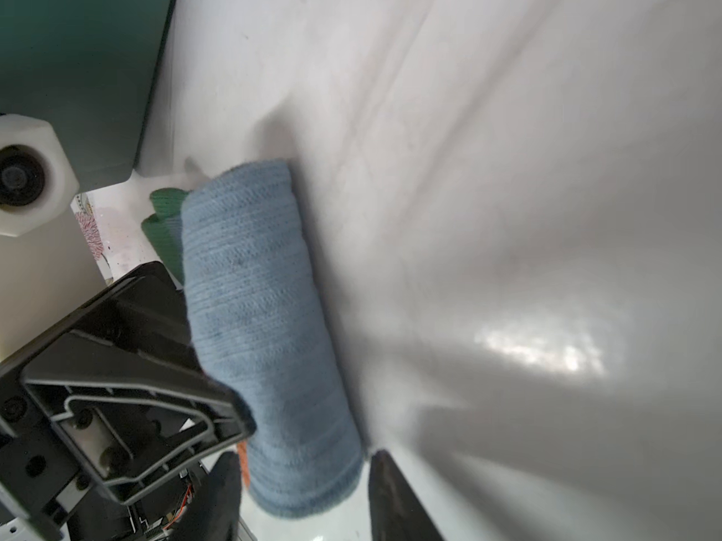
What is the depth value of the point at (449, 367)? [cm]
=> Approx. 8 cm.
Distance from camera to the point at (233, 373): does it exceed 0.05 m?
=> Yes.
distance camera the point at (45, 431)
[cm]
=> Approx. 12 cm.
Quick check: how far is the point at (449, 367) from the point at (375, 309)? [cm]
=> Approx. 2 cm.
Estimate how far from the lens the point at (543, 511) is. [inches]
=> Approx. 3 in.
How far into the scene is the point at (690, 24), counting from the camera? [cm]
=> Approx. 4 cm.
